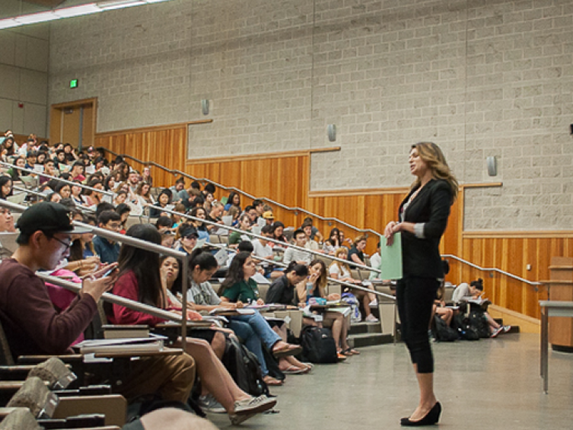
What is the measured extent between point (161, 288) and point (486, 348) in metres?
5.10

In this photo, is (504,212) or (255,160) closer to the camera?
(504,212)

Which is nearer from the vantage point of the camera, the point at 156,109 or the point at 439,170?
the point at 439,170

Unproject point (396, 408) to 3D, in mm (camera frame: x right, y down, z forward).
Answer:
(608, 1070, 4288)

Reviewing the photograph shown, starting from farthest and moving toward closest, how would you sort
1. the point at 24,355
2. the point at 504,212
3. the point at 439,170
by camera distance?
the point at 504,212 → the point at 439,170 → the point at 24,355

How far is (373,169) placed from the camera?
12.7 metres

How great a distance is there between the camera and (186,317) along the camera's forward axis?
3.94m

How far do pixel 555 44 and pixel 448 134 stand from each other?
204 centimetres

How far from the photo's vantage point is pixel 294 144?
13.5 m

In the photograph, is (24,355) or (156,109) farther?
(156,109)

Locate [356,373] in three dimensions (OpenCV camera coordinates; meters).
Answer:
(0.54, 1.23, 6.01)

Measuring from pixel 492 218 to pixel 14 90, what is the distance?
33.8 ft

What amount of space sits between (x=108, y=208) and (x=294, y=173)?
20.4 feet

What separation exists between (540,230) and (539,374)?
551 centimetres

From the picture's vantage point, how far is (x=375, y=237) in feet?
41.8

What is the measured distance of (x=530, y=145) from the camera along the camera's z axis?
1123 cm

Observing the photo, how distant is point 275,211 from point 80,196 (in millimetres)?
4307

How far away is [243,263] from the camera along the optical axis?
21.7 ft

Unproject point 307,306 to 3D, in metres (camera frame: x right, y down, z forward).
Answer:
(0.20, 0.84, 7.10)

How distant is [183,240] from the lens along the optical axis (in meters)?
7.44

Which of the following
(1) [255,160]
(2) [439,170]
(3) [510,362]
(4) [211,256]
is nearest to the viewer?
(2) [439,170]

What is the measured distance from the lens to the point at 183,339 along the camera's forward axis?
11.9 ft

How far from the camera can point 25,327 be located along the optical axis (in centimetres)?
291
